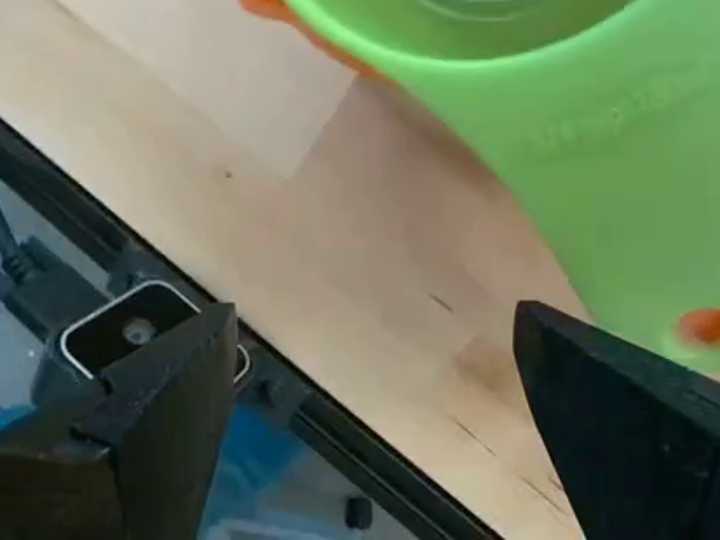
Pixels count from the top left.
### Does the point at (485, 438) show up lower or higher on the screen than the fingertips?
lower

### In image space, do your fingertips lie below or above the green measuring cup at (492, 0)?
below

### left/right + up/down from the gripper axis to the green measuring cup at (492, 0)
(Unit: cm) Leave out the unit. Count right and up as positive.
[2.5, 5.9]

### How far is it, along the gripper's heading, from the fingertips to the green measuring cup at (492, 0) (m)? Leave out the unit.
0.035

